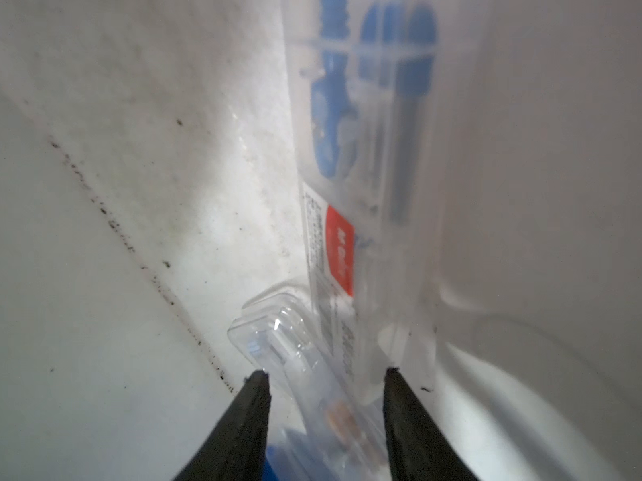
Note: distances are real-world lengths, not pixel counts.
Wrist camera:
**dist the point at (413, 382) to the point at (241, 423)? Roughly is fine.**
10 cm

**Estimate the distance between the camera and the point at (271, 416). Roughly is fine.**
25 cm

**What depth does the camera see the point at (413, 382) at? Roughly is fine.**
14 cm

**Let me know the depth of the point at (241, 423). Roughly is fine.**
7 cm

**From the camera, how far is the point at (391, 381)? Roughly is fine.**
9 cm

